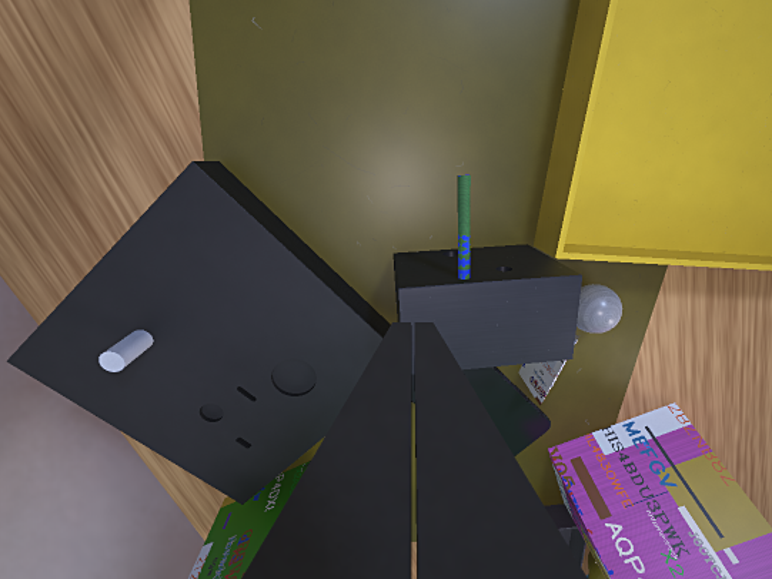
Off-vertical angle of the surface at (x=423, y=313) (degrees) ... 90
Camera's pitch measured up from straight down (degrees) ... 20
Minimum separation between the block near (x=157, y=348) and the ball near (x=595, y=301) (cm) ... 13.4
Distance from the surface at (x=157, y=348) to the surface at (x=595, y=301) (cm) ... 31.7
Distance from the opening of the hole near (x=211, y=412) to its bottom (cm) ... 0.3
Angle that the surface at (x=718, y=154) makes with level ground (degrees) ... 0
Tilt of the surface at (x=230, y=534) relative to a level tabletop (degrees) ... 90
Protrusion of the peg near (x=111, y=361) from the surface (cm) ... 2.9
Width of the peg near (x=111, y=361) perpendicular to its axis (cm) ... 1.4
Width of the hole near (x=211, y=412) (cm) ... 1.7
